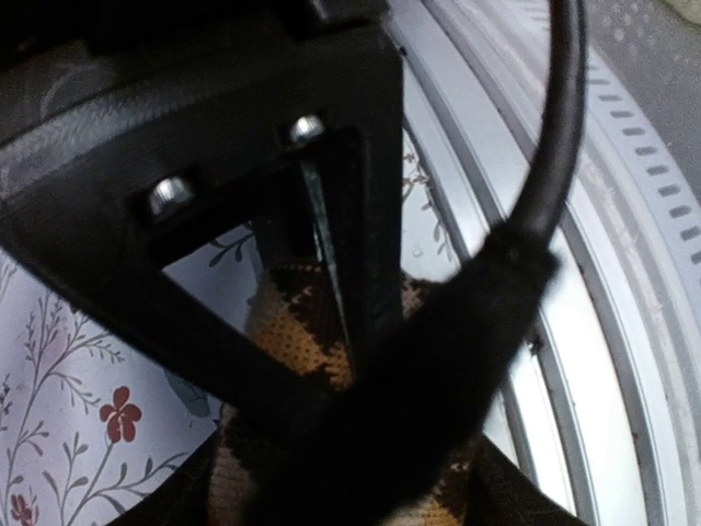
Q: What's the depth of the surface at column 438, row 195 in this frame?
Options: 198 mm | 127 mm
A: 127 mm
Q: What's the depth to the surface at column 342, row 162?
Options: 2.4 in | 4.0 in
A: 2.4 in
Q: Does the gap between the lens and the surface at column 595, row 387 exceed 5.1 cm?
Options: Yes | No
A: Yes
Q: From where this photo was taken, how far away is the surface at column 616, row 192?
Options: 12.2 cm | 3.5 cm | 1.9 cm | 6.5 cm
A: 12.2 cm
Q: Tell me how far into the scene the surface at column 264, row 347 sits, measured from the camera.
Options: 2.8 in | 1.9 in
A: 2.8 in
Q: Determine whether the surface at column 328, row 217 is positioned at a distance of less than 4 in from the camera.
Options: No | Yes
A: Yes
